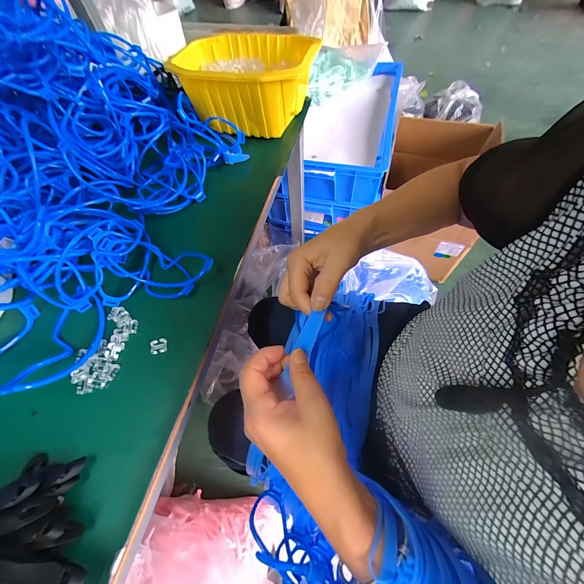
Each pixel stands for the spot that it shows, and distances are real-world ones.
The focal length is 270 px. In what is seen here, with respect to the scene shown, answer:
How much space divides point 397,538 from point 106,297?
399 millimetres

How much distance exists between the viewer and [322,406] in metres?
0.203

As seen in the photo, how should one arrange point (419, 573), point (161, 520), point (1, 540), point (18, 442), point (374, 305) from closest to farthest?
1. point (419, 573)
2. point (1, 540)
3. point (18, 442)
4. point (374, 305)
5. point (161, 520)

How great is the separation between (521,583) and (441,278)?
3.629 ft

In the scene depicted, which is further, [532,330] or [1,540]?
[1,540]

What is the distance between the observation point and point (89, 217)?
0.398 meters

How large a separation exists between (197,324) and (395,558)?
290 mm

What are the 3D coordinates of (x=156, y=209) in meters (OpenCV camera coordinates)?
(-0.209, -0.128, 0.415)

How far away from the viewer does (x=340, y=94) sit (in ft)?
3.220

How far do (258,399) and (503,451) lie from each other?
0.620ft

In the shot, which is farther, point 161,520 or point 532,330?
point 161,520

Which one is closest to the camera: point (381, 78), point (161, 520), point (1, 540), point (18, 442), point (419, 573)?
point (419, 573)

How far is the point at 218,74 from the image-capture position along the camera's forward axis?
43.1 centimetres

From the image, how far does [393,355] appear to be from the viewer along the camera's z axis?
1.290 ft

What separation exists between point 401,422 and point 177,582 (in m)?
0.559

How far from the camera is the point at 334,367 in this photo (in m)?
0.436

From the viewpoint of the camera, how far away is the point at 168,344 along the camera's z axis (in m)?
0.336

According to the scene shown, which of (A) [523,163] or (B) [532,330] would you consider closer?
(B) [532,330]

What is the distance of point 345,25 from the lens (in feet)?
4.300

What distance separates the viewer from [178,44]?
953 millimetres

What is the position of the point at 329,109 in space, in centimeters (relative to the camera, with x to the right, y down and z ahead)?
(14.3, -70.3, 103.2)

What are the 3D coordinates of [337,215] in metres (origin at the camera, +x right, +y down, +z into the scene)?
(0.156, -0.261, 0.920)

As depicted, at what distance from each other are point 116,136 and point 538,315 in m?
0.595
